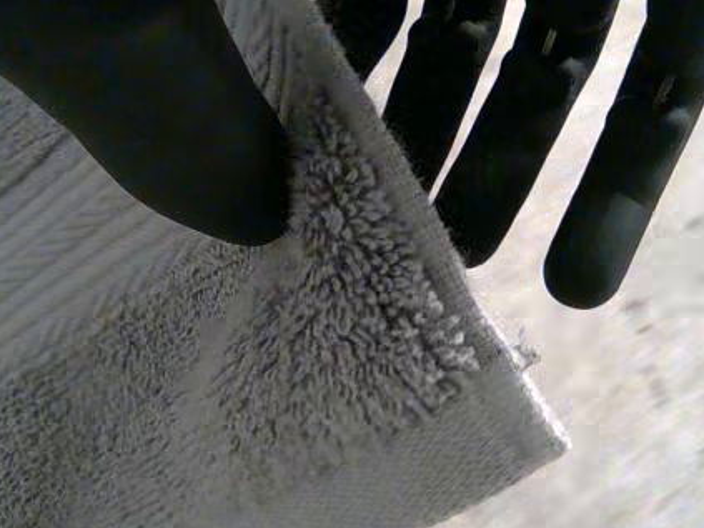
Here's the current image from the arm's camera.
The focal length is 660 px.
Q1. How long would a straight line from pixel 631,487 to pixel 703,273 be? In mm, please. Roughly is fine.
A1. 178 millimetres

Q2. How far is pixel 668,498 from me, looking through this camera? In mm, please. Roughly is fine.
A2. 492 millimetres

Q3. camera to pixel 691,480 distance pls
In mm, please. Roughly is fine.
A3. 496 millimetres

Q4. depth from camera for pixel 688,367
In mm, please. Roughly is fine.
A4. 502 millimetres

Q5. What's the straight distance from pixel 639,523 over to pixel 699,210? In mm, please. Roughly is fine.
A5. 251 millimetres

